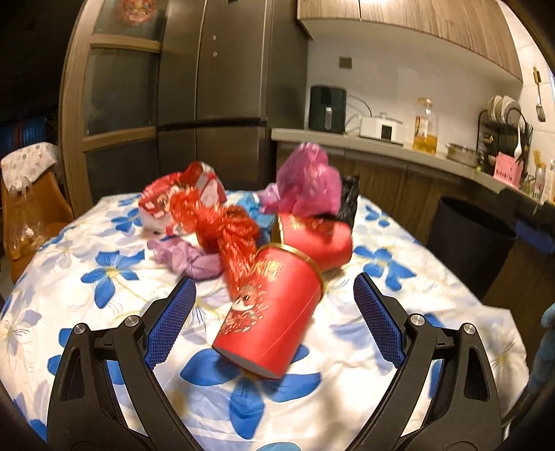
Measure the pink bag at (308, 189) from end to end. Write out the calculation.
True size ≈ 8.6 cm
Edges: (308, 217), (310, 142)
Apparent size = √((310 - 308)² + (217 - 142)²) = 75 px
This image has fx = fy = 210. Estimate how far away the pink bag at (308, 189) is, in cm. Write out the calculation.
Depth = focal length × true size / apparent size = 210 × 8.6 / 75 = 24.1 cm
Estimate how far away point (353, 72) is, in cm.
110.5
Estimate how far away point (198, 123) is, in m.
0.927
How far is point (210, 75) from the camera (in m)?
0.796
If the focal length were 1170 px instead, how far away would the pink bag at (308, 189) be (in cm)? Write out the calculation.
Depth = focal length × true size / apparent size = 1170 × 8.6 / 75 = 134.2 cm
